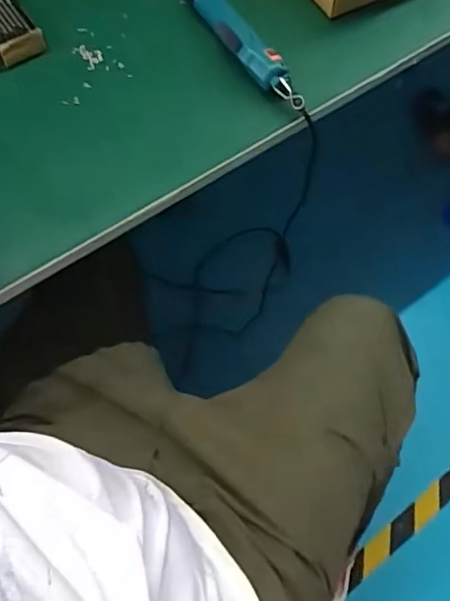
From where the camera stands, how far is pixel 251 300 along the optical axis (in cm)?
126.7

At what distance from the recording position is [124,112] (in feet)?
1.945

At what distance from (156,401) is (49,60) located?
397 millimetres

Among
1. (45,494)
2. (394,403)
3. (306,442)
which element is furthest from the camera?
(394,403)

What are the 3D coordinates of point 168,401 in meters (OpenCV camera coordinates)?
(-0.063, 0.113, 0.593)

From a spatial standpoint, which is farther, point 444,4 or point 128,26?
point 444,4

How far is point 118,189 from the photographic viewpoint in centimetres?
62.0

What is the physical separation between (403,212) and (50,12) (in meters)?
1.068

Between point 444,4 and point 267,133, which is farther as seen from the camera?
point 444,4

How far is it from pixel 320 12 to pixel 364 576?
3.470 feet

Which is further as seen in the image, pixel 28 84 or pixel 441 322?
pixel 441 322

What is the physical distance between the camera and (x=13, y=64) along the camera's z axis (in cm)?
56.6

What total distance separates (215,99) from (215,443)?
383 millimetres

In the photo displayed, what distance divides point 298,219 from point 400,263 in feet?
1.433

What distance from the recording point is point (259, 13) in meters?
0.637

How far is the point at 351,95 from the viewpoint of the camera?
0.601 metres

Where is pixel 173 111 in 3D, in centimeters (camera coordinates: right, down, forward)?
(-5.8, -21.6, 58.9)

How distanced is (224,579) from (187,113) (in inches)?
18.60

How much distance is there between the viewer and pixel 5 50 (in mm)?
555

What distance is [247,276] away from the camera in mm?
1234

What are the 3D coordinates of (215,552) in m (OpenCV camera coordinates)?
(-0.009, 0.220, 0.469)

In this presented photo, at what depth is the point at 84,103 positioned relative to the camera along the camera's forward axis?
22.88 inches

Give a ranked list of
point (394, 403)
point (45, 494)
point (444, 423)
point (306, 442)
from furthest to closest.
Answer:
1. point (444, 423)
2. point (394, 403)
3. point (306, 442)
4. point (45, 494)
